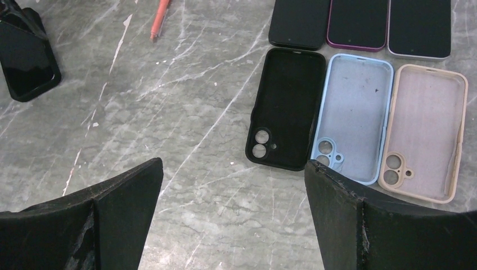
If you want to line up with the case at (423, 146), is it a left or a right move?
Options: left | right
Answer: right
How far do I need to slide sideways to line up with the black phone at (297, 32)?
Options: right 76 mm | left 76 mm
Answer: right 76 mm
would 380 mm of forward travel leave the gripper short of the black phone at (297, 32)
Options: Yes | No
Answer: No
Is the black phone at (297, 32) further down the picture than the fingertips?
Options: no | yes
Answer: no
